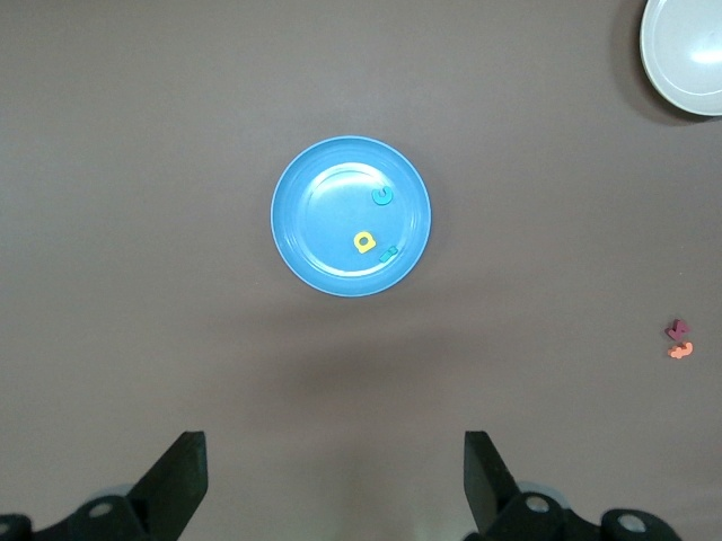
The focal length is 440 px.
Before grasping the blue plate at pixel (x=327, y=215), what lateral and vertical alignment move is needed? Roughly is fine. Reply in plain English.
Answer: The gripper is lined up with the blue plate once it moves 4 centimetres left and 10 centimetres up.
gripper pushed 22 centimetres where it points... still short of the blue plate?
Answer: yes
